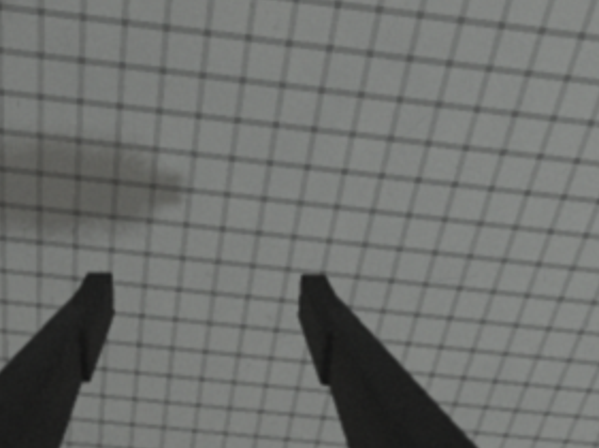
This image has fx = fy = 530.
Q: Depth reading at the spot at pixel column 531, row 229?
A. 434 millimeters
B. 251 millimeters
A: B
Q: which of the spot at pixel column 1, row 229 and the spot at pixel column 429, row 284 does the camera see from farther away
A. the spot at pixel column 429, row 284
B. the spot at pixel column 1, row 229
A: A
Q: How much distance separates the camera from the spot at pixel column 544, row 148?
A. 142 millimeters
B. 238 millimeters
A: B
